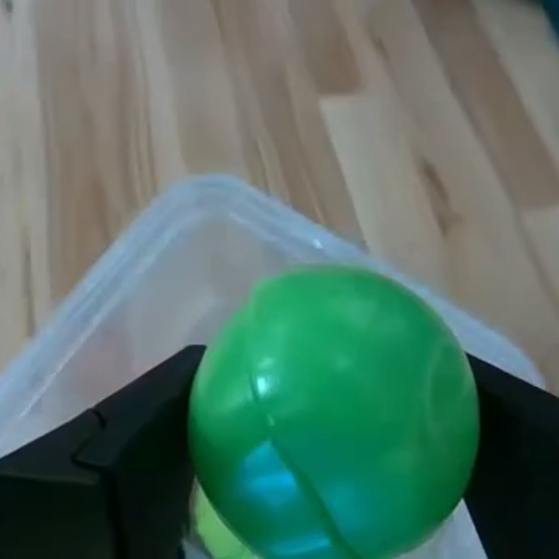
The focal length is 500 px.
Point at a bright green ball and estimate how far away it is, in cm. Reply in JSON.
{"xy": [336, 416], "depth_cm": 6.9}
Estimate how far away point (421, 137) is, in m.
0.301
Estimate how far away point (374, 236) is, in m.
0.273
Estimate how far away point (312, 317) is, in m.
0.076
